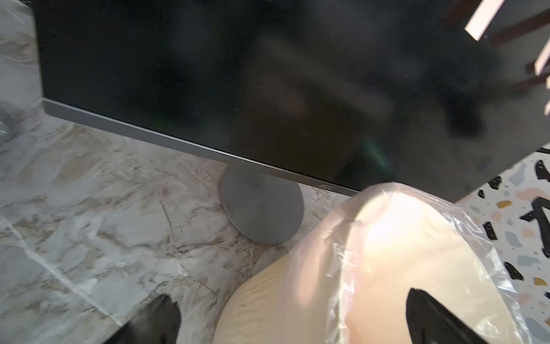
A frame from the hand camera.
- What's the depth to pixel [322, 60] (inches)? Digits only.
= 7.7
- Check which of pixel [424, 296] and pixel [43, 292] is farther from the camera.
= pixel [43, 292]
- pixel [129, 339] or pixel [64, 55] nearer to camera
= pixel [129, 339]
